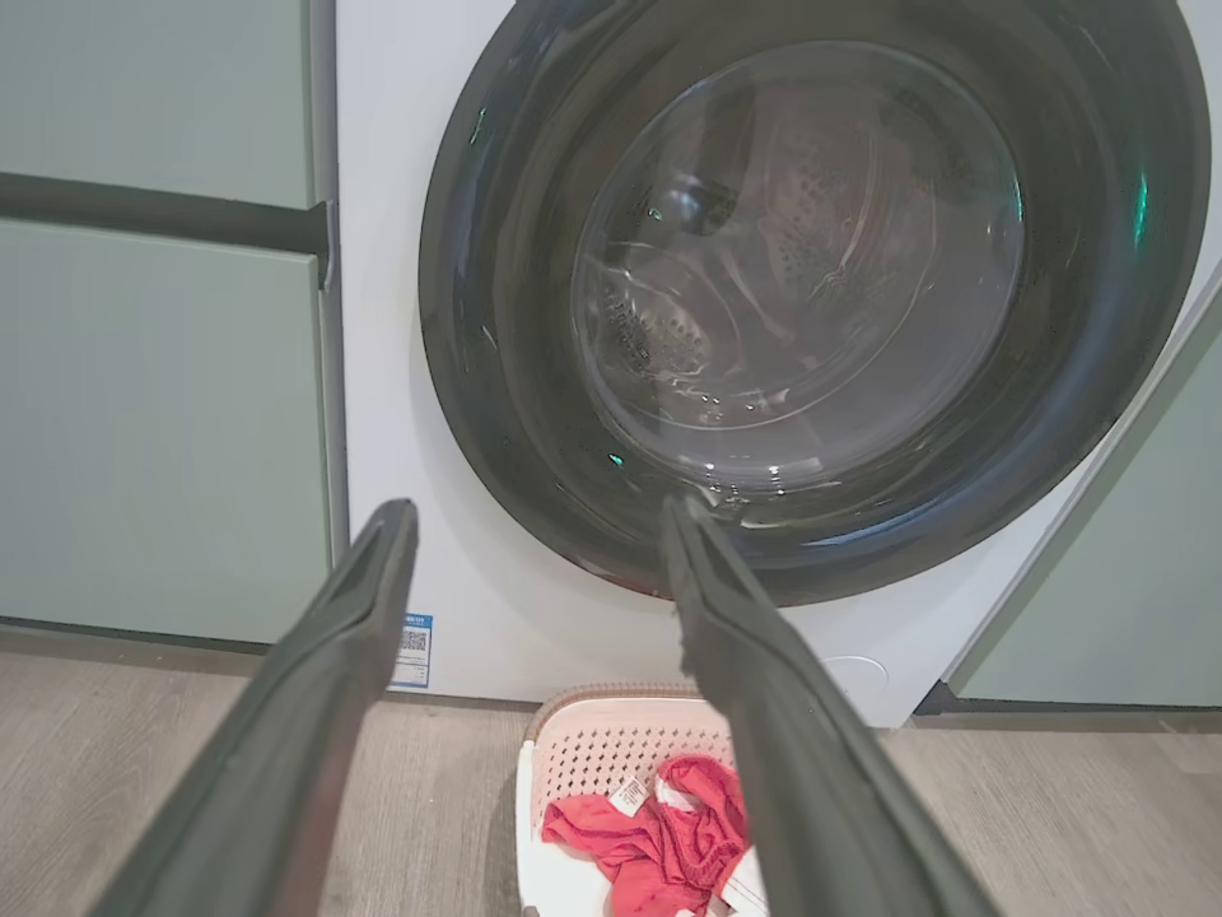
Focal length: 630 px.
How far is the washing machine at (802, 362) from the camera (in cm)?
43.1
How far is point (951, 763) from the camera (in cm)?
70.3
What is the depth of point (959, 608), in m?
0.593
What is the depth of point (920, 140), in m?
0.386
